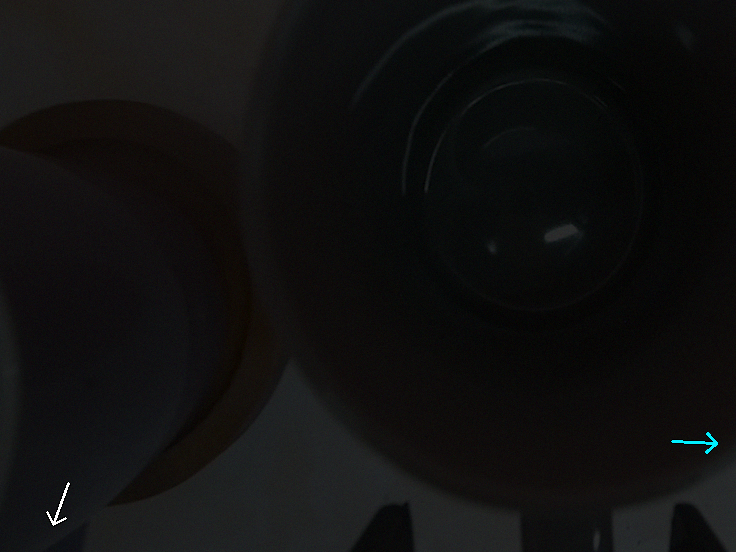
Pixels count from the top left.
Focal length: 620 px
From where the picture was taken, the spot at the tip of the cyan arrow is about 72 millimetres away.
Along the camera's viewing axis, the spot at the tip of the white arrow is 150 millimetres out.
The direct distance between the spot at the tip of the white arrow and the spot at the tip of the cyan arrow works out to 128 millimetres.
